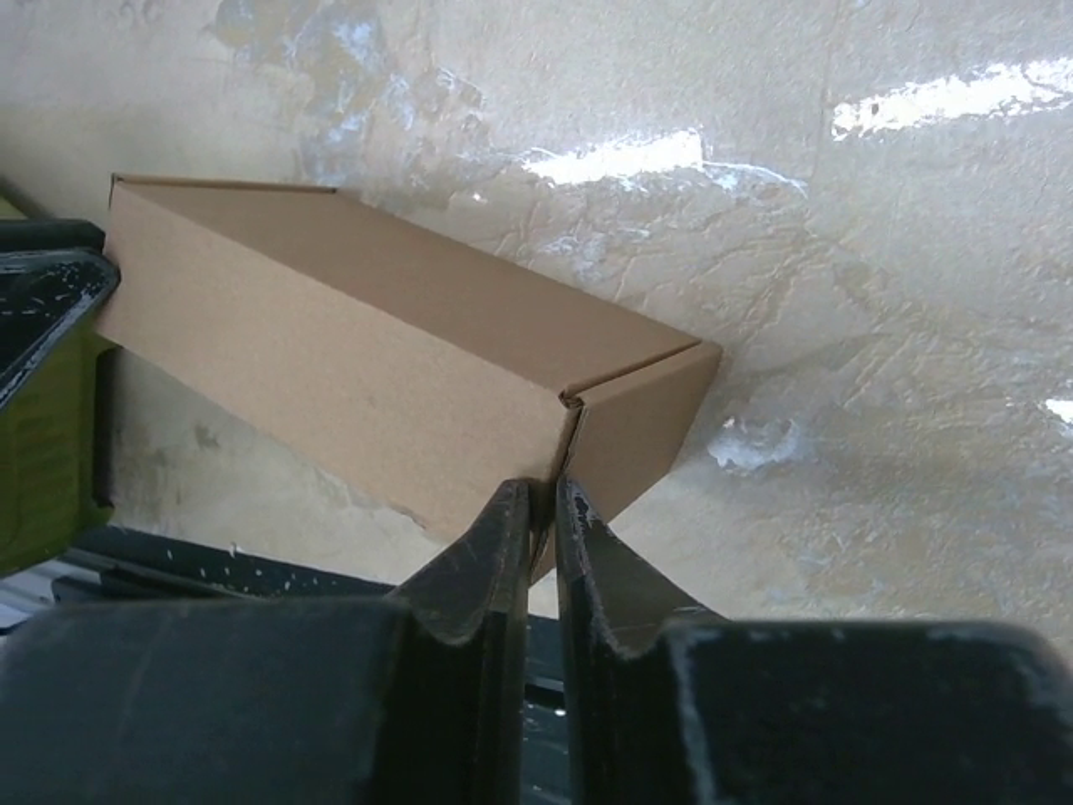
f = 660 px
At what distance from the camera does the box at pixel (430,369) appear?

Roughly 15.3cm from the viewpoint.

What is the true length of the box at pixel (430,369), not its size in pixels?

Approximately 19.3cm.

